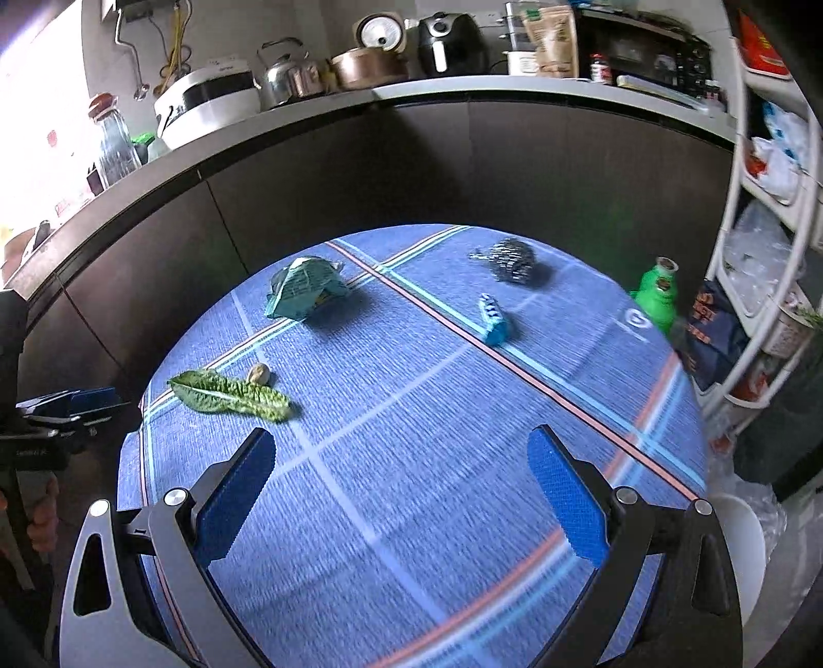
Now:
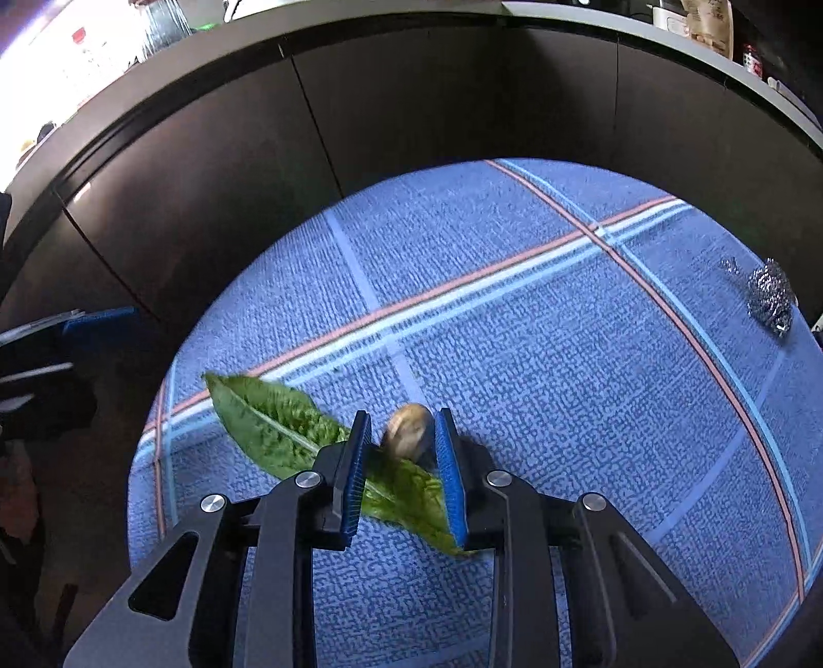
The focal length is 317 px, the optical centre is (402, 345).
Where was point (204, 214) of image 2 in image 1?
[157, 299]
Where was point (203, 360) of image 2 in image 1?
[167, 376]
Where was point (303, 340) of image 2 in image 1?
[218, 355]
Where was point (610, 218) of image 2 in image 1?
[390, 257]
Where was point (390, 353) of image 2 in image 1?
[256, 351]
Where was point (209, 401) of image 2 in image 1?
[170, 393]
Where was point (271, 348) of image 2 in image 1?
[203, 361]
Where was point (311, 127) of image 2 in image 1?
[224, 231]
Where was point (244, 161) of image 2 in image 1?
[181, 260]
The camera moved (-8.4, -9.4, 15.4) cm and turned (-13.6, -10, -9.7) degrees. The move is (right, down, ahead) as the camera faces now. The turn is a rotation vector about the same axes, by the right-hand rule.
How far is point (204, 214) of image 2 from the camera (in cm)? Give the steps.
Same point in image 1: (157, 299)
Lens distortion: too large to triangulate
Depth by eye ≈ 32.1 cm
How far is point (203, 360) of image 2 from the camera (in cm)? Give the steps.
Same point in image 1: (167, 376)
Lens distortion: too large to triangulate
Depth by eye ≈ 19.1 cm
